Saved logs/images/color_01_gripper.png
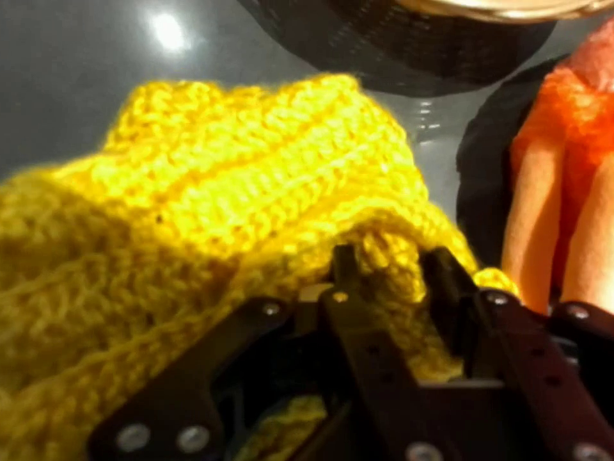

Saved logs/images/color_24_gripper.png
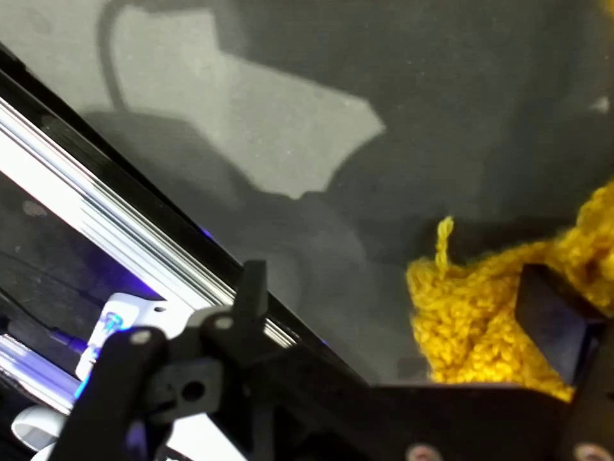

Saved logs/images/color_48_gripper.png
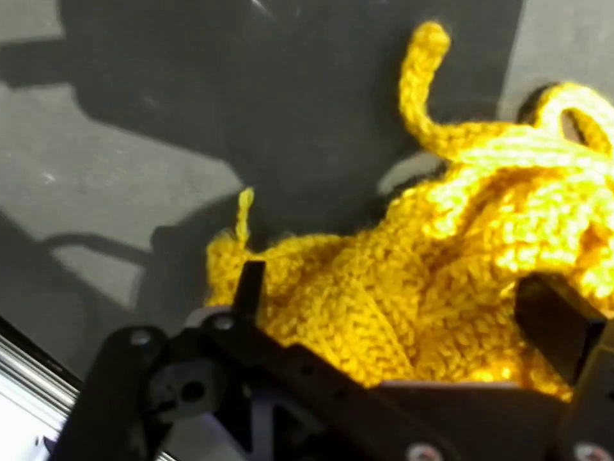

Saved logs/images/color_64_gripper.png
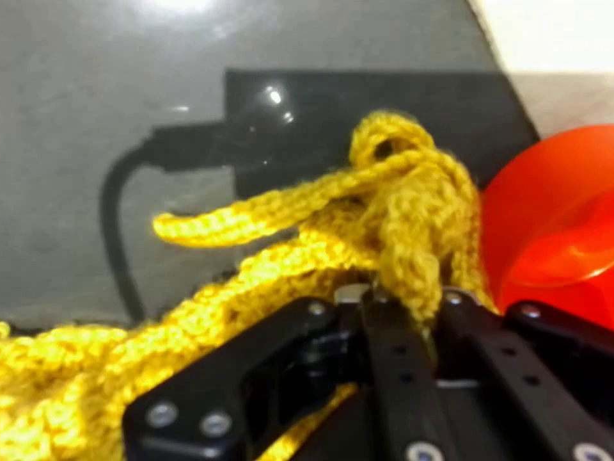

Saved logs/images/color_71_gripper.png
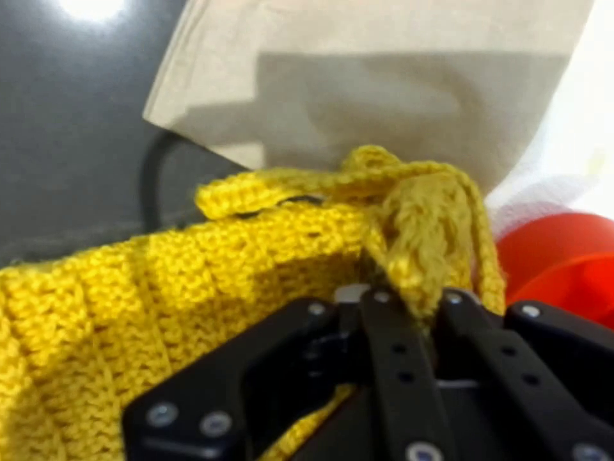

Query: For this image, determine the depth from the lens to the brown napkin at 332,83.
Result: 7.4 inches
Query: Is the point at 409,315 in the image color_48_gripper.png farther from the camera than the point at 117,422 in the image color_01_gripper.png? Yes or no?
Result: Yes
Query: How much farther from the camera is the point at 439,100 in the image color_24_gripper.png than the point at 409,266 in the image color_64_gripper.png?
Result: 1.3 inches
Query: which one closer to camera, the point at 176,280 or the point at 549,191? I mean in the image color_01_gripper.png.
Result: The point at 176,280
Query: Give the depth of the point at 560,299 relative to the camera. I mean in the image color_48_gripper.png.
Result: 5.3 inches
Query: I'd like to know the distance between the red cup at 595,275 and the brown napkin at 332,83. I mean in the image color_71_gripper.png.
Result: 6.3 inches
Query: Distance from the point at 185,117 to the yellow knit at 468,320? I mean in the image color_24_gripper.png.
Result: 5.3 inches
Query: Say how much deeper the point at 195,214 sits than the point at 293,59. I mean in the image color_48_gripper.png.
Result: 1.2 inches
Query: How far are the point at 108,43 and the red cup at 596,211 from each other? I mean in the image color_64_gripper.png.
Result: 7.2 inches
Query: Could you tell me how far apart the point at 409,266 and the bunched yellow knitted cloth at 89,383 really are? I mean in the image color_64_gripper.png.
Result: 4.3 inches
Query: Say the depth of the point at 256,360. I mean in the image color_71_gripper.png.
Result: 3.9 inches
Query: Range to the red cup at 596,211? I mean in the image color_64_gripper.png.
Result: 7.1 inches
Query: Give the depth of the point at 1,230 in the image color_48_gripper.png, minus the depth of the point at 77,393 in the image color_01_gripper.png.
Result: 3.3 inches
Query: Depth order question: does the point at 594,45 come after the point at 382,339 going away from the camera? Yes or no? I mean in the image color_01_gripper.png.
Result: Yes
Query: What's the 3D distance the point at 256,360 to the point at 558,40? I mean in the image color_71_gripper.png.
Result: 7.3 inches
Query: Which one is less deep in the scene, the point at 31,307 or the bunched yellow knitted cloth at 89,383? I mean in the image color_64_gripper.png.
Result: The bunched yellow knitted cloth at 89,383
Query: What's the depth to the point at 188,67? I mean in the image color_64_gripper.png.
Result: 6.1 inches
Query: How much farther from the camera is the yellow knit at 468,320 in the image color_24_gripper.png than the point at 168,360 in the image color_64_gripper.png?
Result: 0.9 inches
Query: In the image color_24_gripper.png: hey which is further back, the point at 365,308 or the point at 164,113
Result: The point at 365,308
